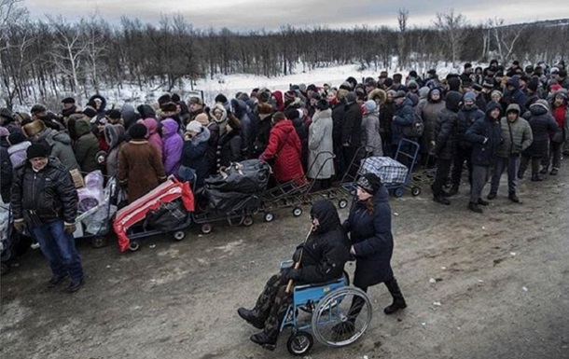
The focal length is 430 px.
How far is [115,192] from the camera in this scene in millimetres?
6023

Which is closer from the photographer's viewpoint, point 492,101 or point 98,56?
point 492,101

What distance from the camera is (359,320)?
413 cm

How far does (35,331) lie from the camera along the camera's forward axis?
4.24m

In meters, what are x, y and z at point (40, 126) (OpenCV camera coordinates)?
(-3.27, -0.71, 5.73)

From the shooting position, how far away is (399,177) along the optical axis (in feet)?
23.5

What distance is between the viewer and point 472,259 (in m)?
5.37

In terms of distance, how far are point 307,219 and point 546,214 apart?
146 inches

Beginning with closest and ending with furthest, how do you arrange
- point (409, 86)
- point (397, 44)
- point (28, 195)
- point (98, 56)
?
1. point (28, 195)
2. point (409, 86)
3. point (98, 56)
4. point (397, 44)

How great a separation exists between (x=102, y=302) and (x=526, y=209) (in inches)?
250

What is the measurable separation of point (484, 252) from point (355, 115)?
10.1 feet

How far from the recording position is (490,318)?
424 centimetres

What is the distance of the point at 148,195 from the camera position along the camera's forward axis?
5.80 metres

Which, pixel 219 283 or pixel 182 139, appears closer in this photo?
pixel 219 283

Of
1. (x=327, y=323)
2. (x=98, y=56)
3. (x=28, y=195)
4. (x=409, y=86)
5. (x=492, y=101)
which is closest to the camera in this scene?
(x=327, y=323)

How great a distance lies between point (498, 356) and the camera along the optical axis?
12.3ft

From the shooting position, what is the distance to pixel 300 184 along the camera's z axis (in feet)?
23.1

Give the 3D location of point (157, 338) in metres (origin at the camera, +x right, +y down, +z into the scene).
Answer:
(-1.21, 1.52, 4.07)

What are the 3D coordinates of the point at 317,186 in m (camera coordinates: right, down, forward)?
(0.61, 0.12, 7.82)

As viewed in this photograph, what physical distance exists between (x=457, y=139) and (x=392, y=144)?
1.46 metres

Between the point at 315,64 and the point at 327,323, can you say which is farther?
the point at 315,64

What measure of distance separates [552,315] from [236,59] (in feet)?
211

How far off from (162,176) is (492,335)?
4387mm
